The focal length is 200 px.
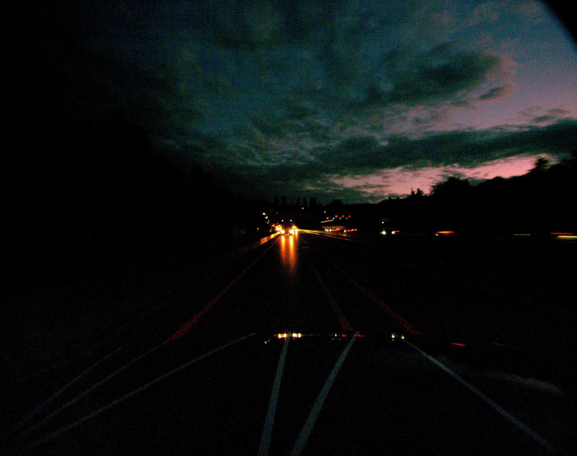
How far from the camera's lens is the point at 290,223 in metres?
46.6

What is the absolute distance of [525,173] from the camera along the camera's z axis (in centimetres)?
3891

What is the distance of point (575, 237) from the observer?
2023 centimetres

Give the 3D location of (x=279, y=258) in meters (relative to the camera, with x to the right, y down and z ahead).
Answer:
(-0.55, 1.56, 11.21)

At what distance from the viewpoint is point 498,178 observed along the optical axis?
157 feet

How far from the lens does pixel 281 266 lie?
8.85m

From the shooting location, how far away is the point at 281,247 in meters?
17.4

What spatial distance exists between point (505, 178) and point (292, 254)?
62.8 metres

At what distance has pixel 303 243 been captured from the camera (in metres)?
20.7

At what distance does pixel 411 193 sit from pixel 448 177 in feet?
42.6

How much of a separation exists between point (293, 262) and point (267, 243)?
13.4 m

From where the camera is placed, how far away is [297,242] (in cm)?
2179

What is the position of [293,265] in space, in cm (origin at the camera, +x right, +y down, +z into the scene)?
(17, 156, 885)

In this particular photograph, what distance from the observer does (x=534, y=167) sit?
37662 millimetres

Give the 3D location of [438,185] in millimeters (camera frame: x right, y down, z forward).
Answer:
(50026, -15083, 67886)
